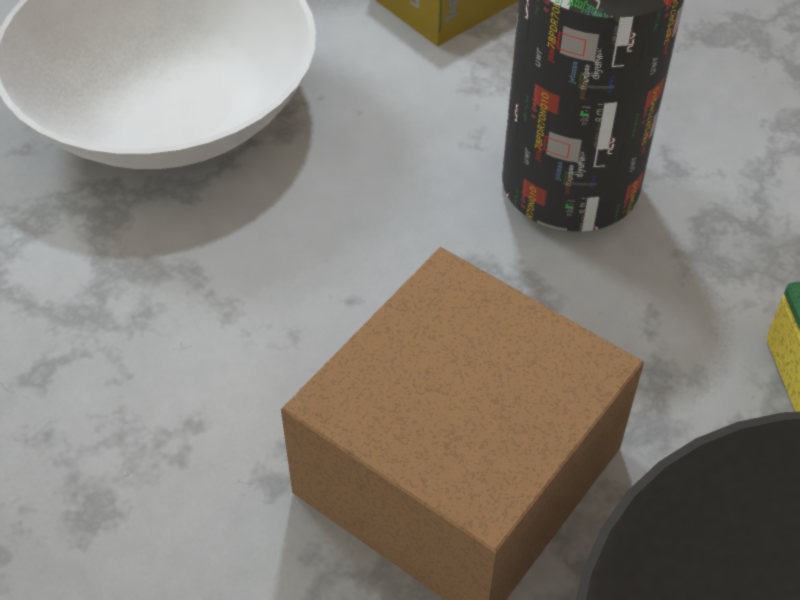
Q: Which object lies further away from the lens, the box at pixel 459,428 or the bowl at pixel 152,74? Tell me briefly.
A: Farther: the bowl
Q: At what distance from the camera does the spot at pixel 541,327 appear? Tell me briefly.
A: Roughly 17 inches.
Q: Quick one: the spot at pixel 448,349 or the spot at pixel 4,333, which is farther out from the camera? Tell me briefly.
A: Farther: the spot at pixel 4,333
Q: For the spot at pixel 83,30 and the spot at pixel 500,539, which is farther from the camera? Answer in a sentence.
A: The spot at pixel 83,30 is further.
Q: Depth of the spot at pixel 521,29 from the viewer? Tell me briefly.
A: Close to 19 inches.
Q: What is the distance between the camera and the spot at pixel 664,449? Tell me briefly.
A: About 19 inches from the camera.
